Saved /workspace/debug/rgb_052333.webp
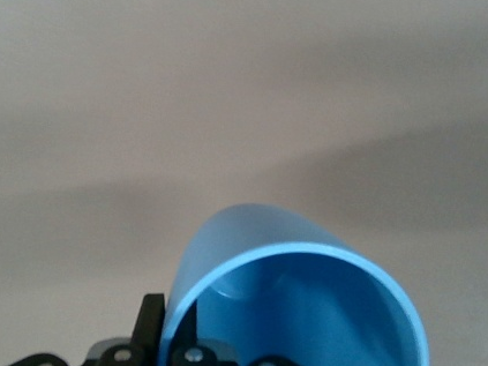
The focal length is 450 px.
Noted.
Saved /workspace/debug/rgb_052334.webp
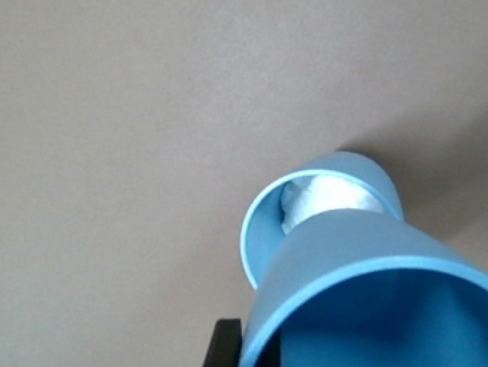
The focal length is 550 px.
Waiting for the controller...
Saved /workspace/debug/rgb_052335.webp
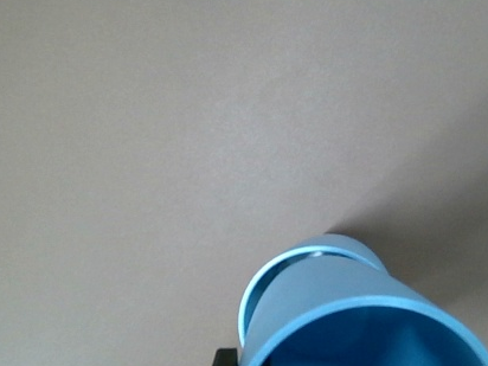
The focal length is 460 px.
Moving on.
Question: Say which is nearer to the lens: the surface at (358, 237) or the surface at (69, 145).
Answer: Closer: the surface at (358, 237)

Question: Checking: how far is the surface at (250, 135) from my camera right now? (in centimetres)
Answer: About 32.1 cm from the camera.

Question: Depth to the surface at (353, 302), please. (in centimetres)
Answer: Estimated at 11.8 cm.

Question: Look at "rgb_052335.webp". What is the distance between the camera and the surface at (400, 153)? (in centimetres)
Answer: Roughly 29.1 cm.

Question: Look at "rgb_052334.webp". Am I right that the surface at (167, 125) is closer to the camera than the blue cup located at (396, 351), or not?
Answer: no

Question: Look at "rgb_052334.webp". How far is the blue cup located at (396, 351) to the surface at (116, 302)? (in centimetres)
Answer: About 27.8 cm apart.

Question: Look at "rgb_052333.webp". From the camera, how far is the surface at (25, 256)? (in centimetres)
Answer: It's about 34.8 cm away.

